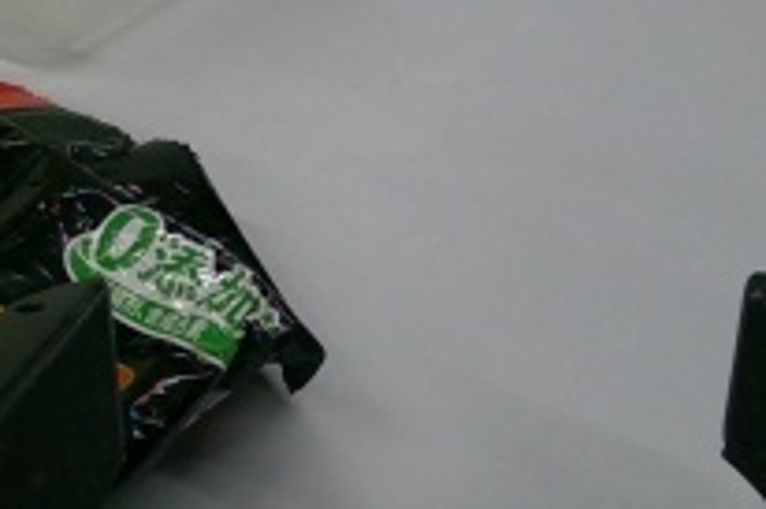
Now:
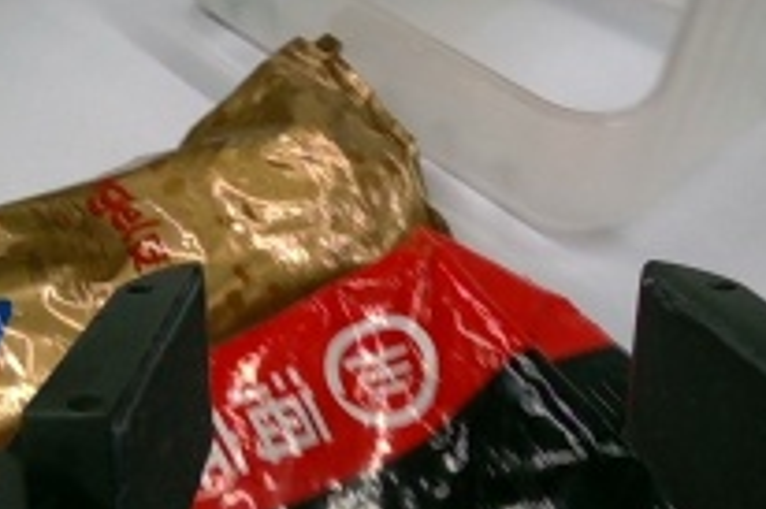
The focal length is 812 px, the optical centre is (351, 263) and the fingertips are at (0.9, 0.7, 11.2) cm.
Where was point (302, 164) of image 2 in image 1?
out of view
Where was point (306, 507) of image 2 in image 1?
out of view
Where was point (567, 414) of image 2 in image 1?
out of view
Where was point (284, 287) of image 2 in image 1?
out of view
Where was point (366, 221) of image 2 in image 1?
out of view
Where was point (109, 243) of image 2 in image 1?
out of view
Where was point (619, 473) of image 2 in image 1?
[23, 157]
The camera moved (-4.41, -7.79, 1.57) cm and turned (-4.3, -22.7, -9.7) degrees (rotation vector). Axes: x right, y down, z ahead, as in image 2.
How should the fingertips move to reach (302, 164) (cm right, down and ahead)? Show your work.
In image 1: out of view, so can't triangulate
Depth by eye: about 21.8 cm
Right of the camera = (x - centre x) * depth / focal length = (302 - 351) * 21.8 / 812 = -1.3 cm
Down from the camera = (y - centre y) * depth / focal length = (164 - 263) * 21.8 / 812 = -2.7 cm
Offset = (right, down, depth) - fingertips = (-1.3, -2.7, 21.8) - (0.9, 0.7, 11.2) = (-2.2, -3.4, 10.6) cm
Would the fingertips close on that exact spot? no
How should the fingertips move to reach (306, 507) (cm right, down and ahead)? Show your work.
In image 1: out of view, so can't triangulate
Depth by eye: about 16.3 cm
Right of the camera = (x - centre x) * depth / focal length = (306 - 351) * 16.3 / 812 = -0.9 cm
Down from the camera = (y - centre y) * depth / focal length = (507 - 263) * 16.3 / 812 = 4.9 cm
Offset = (right, down, depth) - fingertips = (-0.9, 4.9, 16.3) - (0.9, 0.7, 11.2) = (-1.8, 4.2, 5.1) cm
Would the fingertips close on that exact spot? no
